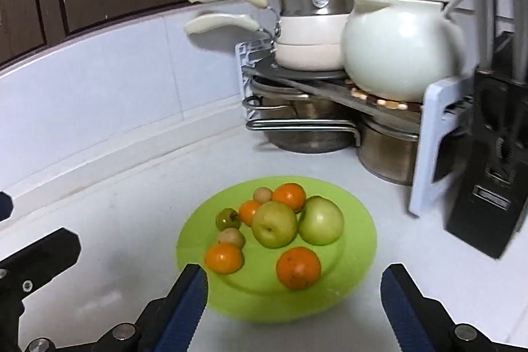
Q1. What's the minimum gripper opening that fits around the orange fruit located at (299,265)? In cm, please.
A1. Approximately 4.2 centimeters

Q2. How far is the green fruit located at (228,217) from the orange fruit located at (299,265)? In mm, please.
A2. Approximately 116 millimeters

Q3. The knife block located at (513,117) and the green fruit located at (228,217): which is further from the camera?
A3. The green fruit

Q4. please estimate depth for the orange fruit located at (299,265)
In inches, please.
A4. Approximately 11.1 inches

